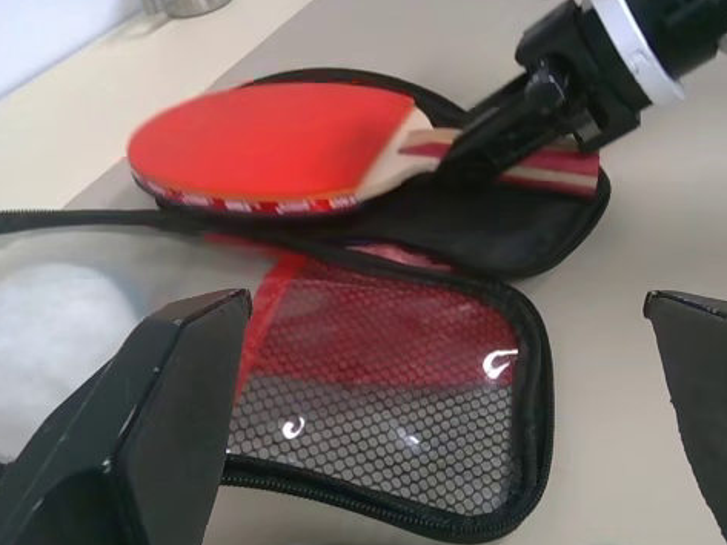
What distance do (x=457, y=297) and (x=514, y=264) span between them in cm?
3.1

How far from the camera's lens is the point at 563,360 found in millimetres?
247

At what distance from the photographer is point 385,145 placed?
0.336m

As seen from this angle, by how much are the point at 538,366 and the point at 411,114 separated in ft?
0.598

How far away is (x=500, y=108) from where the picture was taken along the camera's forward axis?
0.935 ft

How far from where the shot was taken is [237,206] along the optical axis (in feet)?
1.050

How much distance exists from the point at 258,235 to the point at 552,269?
0.154 m

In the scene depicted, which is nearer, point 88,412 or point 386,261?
point 88,412

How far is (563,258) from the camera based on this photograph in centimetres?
27.9

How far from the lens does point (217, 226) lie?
0.342m

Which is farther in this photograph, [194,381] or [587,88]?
[587,88]

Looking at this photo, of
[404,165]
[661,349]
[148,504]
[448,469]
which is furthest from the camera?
[404,165]

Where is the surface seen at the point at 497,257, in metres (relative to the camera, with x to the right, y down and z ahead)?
(0.063, -0.007, 0.285)

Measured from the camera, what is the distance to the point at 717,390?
0.262 ft

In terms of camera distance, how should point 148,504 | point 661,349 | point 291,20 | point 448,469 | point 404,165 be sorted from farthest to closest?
point 291,20 > point 404,165 > point 448,469 > point 661,349 > point 148,504

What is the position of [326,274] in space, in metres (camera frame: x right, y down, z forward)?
(-0.019, 0.001, 0.303)

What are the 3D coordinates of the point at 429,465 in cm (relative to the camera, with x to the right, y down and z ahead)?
(2.3, 7.0, 21.8)

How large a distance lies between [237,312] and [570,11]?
21.2 centimetres

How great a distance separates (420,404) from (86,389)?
7.17 inches

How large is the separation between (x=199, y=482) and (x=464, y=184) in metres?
0.264

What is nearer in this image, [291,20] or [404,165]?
[404,165]

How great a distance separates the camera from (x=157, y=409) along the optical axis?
6.8cm

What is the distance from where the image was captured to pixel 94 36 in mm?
694
